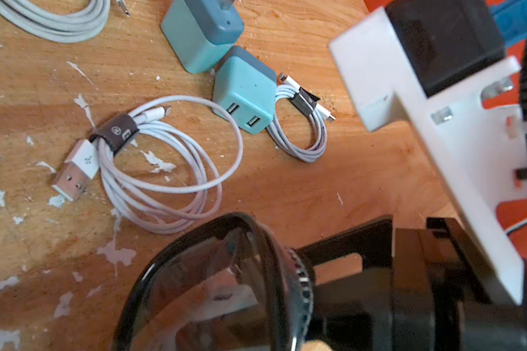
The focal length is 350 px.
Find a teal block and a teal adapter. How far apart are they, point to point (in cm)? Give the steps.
Teal block: at (199, 54), depth ≈ 23.5 cm
Teal adapter: at (202, 23), depth ≈ 22.0 cm
Difference in the image plane ≈ 1.4 cm
Depth difference = 23.5 - 22.0 = 1.5 cm
Total distance = sqrt(difference in the image plane^2 + depth difference^2) = sqrt(1.4^2 + 1.5^2) = 2.1 cm
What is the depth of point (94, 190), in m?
0.17
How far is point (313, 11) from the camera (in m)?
0.42
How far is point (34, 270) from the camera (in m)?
0.14
